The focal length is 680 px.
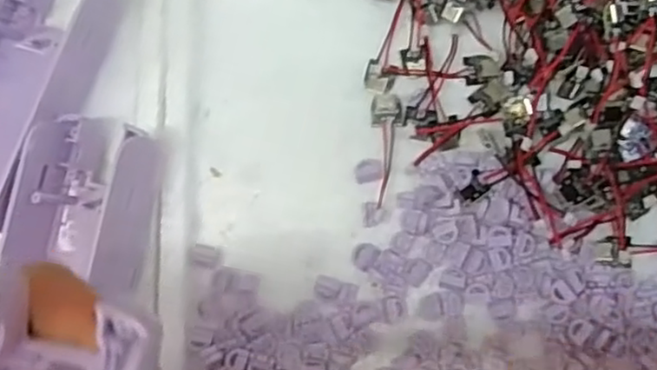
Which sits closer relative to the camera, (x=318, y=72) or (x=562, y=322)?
(x=562, y=322)

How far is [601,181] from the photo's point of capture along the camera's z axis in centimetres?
25.9

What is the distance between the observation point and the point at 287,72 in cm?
29.4

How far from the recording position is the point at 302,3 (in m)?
0.29

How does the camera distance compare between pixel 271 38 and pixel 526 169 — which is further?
pixel 271 38

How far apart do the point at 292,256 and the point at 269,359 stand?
1.60 inches

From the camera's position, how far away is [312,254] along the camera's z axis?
284 millimetres

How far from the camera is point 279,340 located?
0.28 m

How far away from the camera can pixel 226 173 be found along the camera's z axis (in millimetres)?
293

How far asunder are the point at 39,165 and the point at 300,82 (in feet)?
0.35

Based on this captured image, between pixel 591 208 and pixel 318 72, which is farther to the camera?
pixel 318 72

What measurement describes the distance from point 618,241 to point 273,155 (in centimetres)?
14.6

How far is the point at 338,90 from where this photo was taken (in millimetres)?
289

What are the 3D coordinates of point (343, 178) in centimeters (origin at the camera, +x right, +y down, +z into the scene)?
(0.7, -0.3, 28.4)

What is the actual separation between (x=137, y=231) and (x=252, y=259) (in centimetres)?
4.5

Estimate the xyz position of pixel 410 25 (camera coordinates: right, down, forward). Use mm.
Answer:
(34, -67, 280)

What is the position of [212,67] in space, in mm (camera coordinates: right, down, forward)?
(-48, -50, 297)

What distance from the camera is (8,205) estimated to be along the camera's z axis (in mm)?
276

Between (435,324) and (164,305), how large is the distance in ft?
0.35

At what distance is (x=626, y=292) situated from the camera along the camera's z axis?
0.841ft

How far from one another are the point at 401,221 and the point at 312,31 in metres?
0.09
